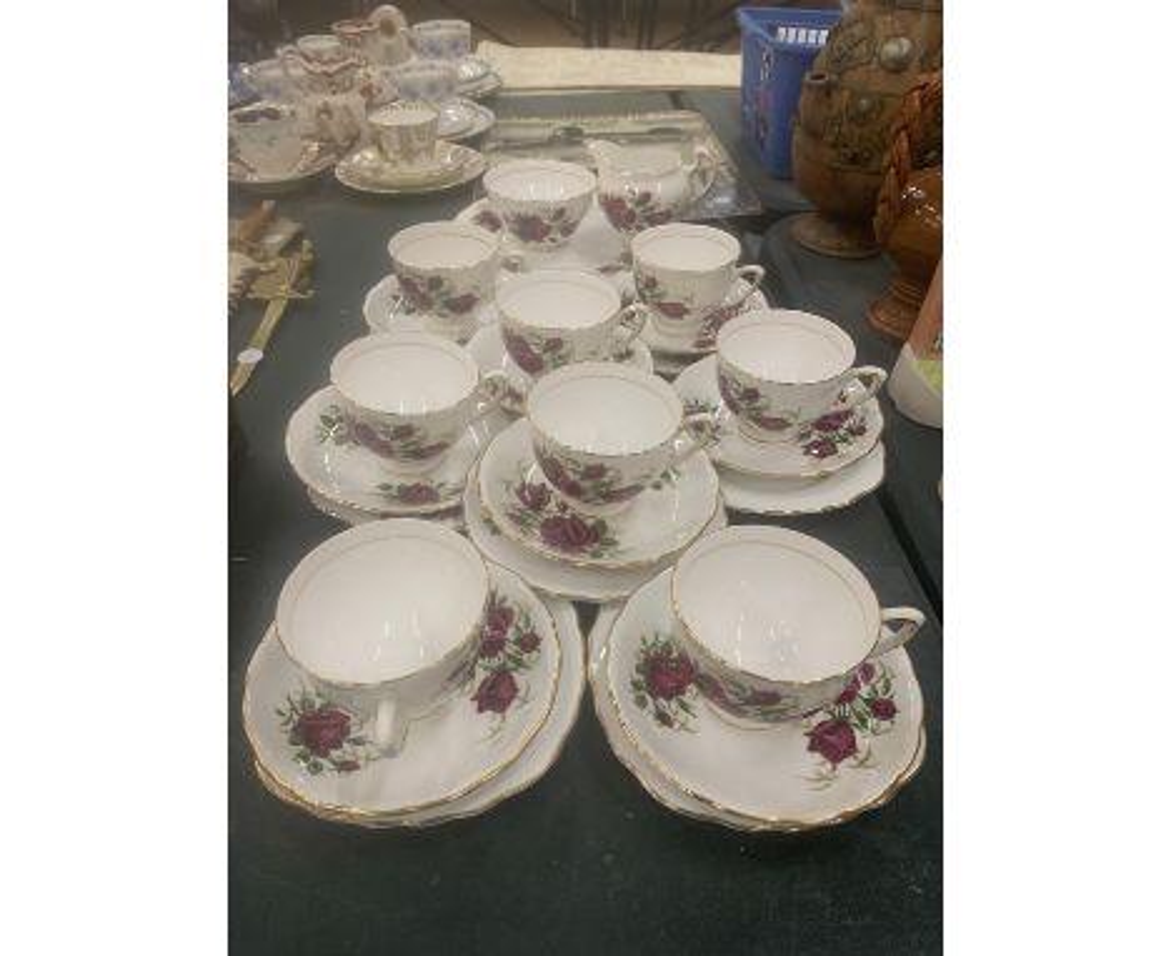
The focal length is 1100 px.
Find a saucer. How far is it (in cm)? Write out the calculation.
Position in the image: (756, 754)
Opposite edges: (591, 676), (909, 777)
Apparent size = √((909 - 591)² + (777 - 676)²) = 334 px
Real size ≈ 13.8 cm
Depth = focal length · real size / apparent size = 1100 · 13.8 / 334 = 45.4 cm
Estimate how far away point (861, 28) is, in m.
0.71
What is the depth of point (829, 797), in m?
0.43
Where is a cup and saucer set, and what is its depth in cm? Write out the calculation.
Position in the image: (409, 679)
Opposite edges: (243, 709), (584, 651)
Apparent size = √((584 - 243)² + (709 - 651)²) = 346 px
Real size ≈ 14.3 cm
Depth = focal length · real size / apparent size = 1100 · 14.3 / 346 = 45.5 cm
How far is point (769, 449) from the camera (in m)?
0.60
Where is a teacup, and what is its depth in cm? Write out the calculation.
Position in the image: (779, 621)
Opposite edges: (671, 596), (902, 644)
Apparent size = √((902 - 671)² + (644 - 596)²) = 236 px
Real size ≈ 10.8 cm
Depth = focal length · real size / apparent size = 1100 · 10.8 / 236 = 50.3 cm
